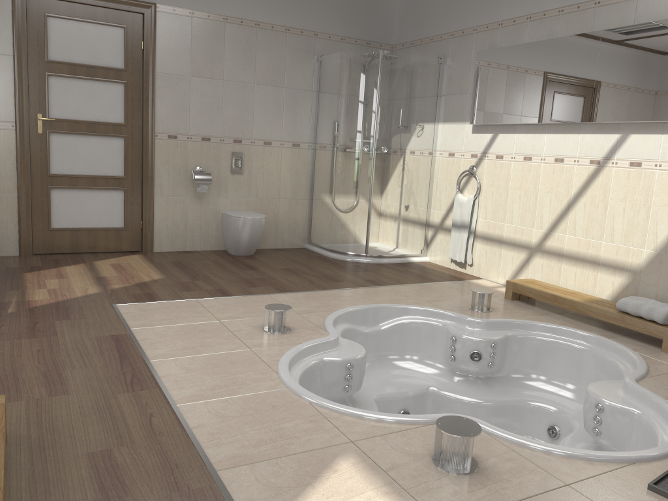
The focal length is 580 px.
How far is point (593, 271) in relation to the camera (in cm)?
403

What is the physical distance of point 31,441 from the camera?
1.89 meters

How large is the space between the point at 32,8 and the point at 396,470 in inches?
176

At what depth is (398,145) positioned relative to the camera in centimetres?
528

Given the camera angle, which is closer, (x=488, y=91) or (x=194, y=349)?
(x=194, y=349)

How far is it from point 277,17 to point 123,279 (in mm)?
2875

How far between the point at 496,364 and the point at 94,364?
2.28 meters

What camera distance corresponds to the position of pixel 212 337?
3024mm

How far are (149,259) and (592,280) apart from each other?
3.47 meters

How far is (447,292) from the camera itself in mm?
4382

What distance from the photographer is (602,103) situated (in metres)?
3.84

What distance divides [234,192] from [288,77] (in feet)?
4.00

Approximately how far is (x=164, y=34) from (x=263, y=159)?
140 centimetres

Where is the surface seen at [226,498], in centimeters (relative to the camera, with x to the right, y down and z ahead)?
(-31, 71, 165)

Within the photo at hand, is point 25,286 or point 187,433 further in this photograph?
point 25,286

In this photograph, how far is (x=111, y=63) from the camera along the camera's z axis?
4834mm

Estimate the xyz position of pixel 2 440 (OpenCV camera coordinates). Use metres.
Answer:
(-0.93, 0.53, 1.63)

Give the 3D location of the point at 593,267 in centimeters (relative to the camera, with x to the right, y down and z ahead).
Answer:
(181, 12, 403)

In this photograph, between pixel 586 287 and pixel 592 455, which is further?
pixel 586 287

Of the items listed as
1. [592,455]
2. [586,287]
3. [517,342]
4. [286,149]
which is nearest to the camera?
[592,455]

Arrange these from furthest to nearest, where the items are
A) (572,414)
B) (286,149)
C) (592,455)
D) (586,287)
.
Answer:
(286,149)
(586,287)
(572,414)
(592,455)

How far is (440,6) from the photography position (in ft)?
17.7

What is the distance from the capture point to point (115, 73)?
484 cm
